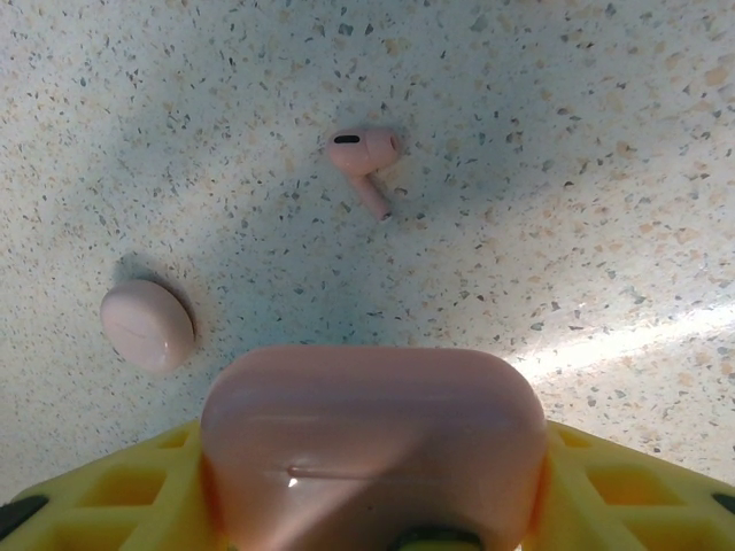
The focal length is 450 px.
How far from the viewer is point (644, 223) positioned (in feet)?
0.415

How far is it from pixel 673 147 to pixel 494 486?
101 mm

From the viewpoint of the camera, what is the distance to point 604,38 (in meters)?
0.112

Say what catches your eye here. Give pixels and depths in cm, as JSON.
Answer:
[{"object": "pale pink charging case", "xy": [372, 424], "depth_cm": 7.0}]

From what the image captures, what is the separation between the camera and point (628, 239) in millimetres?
130

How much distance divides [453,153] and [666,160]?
5.7 cm

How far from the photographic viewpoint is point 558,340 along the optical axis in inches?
5.97

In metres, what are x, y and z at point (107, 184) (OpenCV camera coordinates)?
(-0.120, -0.044, 0.205)

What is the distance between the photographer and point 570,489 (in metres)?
0.064

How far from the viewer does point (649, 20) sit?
0.353ft

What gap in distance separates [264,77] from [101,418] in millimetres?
267

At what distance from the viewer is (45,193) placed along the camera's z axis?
22.5cm

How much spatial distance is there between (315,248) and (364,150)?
50 millimetres

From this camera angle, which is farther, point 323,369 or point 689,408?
point 689,408

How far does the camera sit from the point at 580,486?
0.065 m

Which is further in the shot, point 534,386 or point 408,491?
point 534,386

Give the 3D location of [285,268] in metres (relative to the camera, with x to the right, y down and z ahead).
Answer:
(-0.034, -0.005, 0.184)
